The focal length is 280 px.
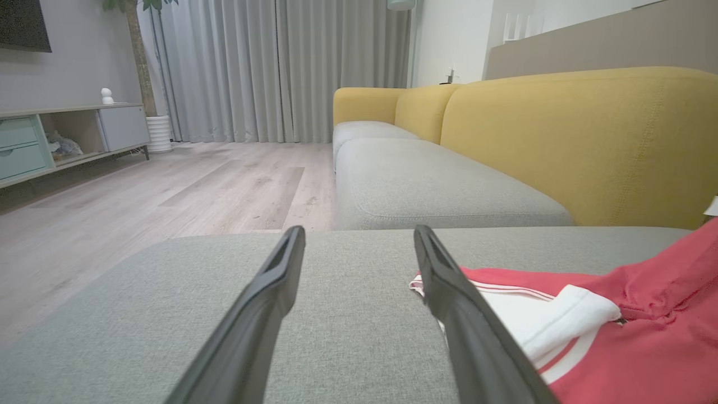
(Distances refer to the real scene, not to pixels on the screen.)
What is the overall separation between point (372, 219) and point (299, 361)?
0.41 m

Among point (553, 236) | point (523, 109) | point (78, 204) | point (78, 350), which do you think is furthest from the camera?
point (78, 204)

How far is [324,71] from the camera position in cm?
333.2

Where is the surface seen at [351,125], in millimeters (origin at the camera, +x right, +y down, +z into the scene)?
(-53, -709, 2206)

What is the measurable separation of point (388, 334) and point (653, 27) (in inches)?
47.04

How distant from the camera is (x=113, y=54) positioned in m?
2.39

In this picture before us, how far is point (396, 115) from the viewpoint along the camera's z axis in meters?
2.65

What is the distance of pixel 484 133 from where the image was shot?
113.6 centimetres

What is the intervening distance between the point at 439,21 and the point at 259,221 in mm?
2360

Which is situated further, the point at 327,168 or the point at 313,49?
the point at 313,49

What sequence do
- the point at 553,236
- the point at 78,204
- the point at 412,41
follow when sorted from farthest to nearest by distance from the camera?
the point at 412,41 → the point at 78,204 → the point at 553,236

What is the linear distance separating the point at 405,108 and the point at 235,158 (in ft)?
5.40

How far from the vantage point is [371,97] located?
8.723 feet

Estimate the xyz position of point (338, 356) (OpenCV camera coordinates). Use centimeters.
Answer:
(-1.6, 11.5, 21.8)

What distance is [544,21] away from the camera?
4.947 ft

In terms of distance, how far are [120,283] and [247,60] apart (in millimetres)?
3614

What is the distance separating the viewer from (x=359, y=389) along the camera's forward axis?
0.19 meters

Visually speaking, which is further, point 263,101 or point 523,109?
point 263,101

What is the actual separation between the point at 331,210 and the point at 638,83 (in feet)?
4.01

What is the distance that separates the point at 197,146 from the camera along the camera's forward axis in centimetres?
317.8

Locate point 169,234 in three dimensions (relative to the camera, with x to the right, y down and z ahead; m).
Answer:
(-0.839, 0.091, 1.198)

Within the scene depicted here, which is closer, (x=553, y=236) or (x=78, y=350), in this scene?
(x=78, y=350)

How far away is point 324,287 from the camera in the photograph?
29.8 centimetres
